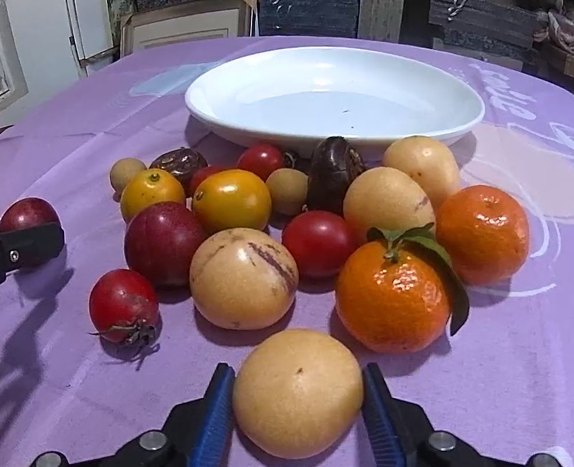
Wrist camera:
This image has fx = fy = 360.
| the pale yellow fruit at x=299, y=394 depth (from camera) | 0.096 metres |
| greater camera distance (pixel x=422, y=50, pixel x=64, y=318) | Pixel x=422, y=50 |
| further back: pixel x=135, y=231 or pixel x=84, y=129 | Pixel x=84, y=129 |
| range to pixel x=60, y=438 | 0.109 metres |
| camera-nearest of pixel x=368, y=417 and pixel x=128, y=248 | Pixel x=368, y=417 |
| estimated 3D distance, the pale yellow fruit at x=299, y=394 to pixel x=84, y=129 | 0.394 metres |
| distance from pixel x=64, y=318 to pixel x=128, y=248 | 0.056 metres |
